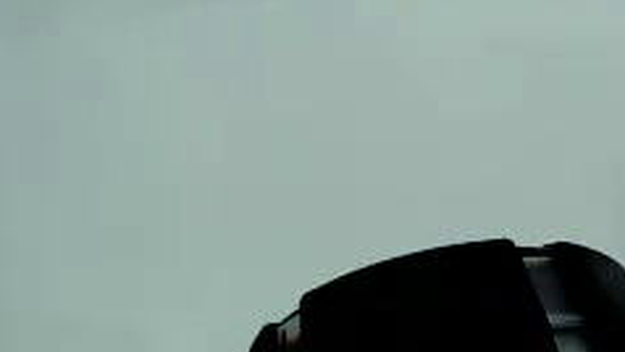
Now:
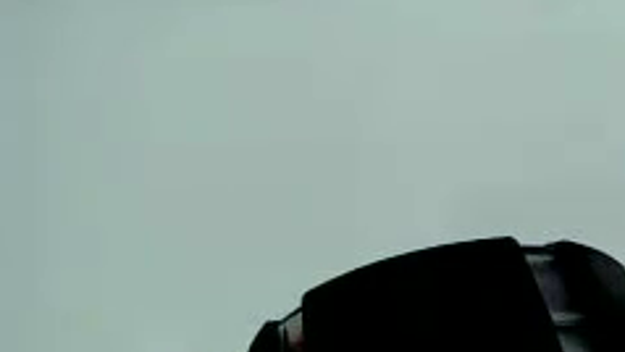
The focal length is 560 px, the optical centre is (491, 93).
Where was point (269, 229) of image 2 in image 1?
[275, 227]
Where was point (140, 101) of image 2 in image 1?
[147, 103]
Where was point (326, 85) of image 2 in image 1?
[333, 80]
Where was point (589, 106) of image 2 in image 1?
[598, 93]
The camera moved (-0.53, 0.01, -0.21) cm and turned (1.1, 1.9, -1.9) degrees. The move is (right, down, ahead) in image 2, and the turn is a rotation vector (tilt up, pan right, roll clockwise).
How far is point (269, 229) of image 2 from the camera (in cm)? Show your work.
Match in image 1: (275, 227)
Lens distortion: too large to triangulate
Depth ~ 17.9 cm
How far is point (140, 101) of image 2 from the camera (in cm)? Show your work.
Match in image 1: (147, 103)
Lens distortion: too large to triangulate
Depth ~ 21.4 cm
